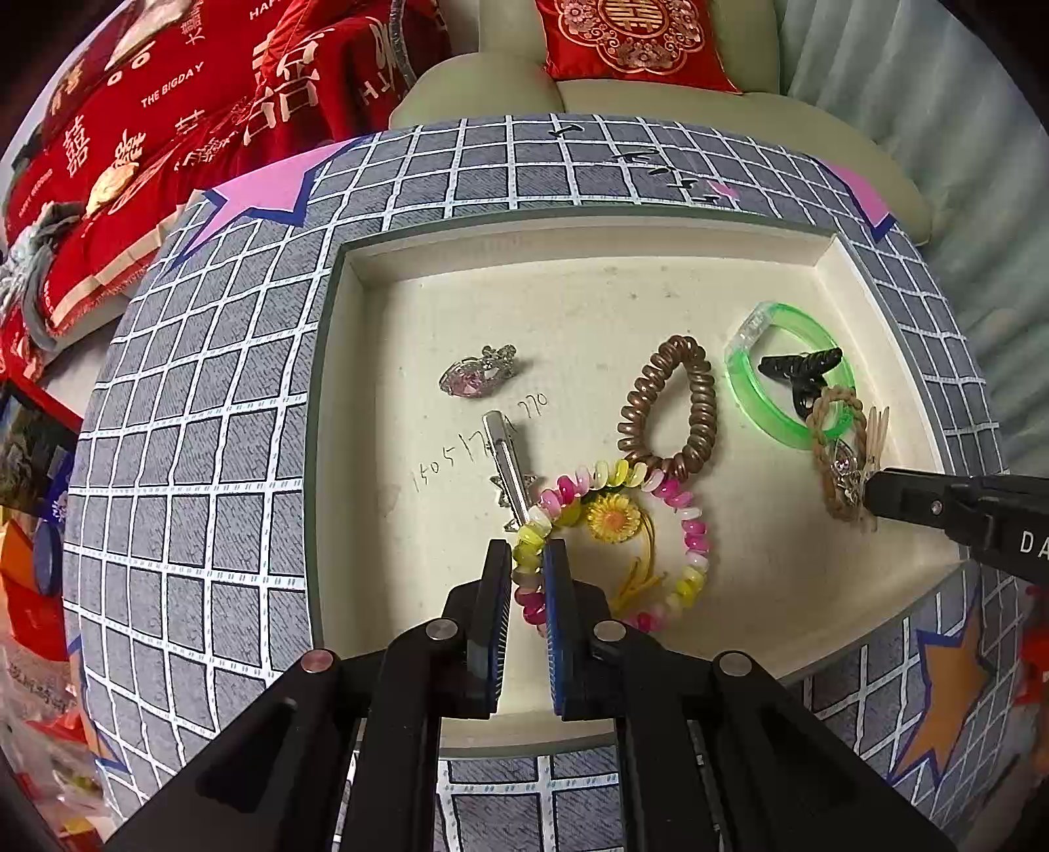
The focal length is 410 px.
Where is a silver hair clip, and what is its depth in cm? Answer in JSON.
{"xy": [471, 377], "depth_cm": 15.6}
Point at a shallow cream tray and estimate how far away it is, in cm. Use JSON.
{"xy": [402, 513], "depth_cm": 15.2}
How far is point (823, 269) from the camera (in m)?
0.196
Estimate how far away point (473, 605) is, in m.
0.084
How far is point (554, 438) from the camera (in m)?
0.161
